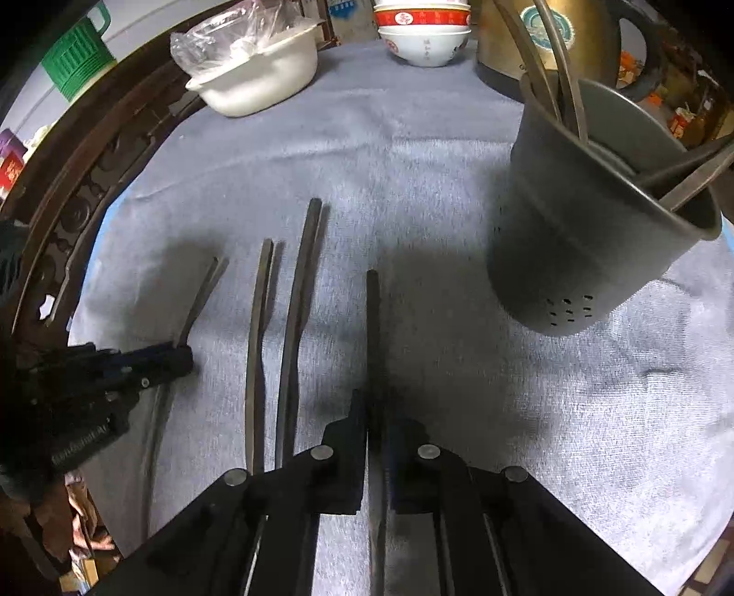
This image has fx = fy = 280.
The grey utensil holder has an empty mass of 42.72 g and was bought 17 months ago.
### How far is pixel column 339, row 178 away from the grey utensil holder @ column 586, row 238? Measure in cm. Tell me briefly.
About 16.3 centimetres.

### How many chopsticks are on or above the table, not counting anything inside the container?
There are four chopsticks.

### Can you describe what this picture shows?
A black robotic gripper reaches over a cloth-covered table with dark chopsticks, a grey holder containing utensils, and some bowls and a kettle-like container in the background.

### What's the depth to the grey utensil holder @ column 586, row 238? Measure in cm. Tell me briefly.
Around 5.9 centimetres.

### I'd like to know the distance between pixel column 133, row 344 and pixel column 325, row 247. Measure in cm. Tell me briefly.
Roughly 17.6 centimetres.

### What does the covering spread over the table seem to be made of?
Woven fabric

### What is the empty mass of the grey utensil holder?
42.72 g

